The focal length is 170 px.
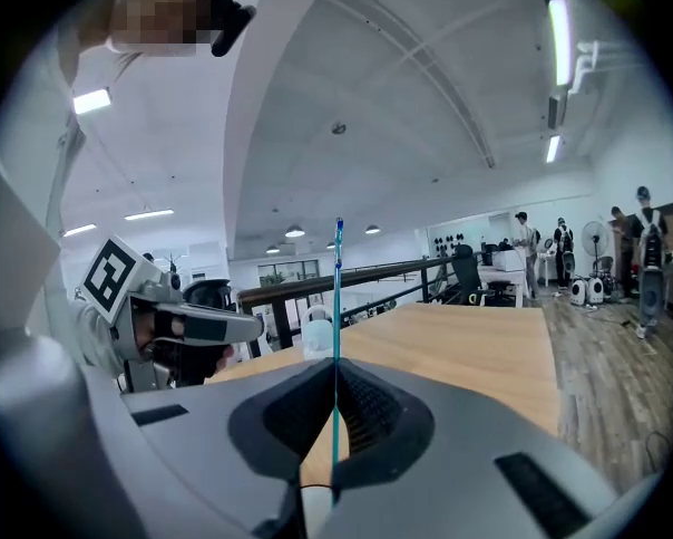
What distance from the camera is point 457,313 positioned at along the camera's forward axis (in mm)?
718

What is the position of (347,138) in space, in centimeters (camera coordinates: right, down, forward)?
(18.8, -249.0, 275.1)

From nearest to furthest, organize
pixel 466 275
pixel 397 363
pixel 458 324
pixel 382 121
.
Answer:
pixel 397 363 < pixel 458 324 < pixel 466 275 < pixel 382 121

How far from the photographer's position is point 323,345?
32.6 centimetres

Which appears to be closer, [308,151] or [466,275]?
[466,275]

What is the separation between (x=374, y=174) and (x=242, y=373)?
4717mm

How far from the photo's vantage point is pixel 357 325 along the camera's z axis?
2.723 ft

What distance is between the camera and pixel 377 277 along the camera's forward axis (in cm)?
113.9

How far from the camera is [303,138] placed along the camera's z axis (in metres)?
2.604

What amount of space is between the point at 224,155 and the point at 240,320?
5.481 ft

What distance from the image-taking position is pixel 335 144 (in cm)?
286.2

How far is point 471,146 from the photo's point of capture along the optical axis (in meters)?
2.715

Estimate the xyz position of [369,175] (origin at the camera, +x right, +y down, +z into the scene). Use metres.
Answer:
(0.844, -2.449, 4.024)

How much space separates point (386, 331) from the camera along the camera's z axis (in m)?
0.678

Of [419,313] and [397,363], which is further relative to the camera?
[419,313]

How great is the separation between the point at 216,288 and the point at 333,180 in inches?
163.62

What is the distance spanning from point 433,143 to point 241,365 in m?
4.549

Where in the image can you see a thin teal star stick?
(335, 310)
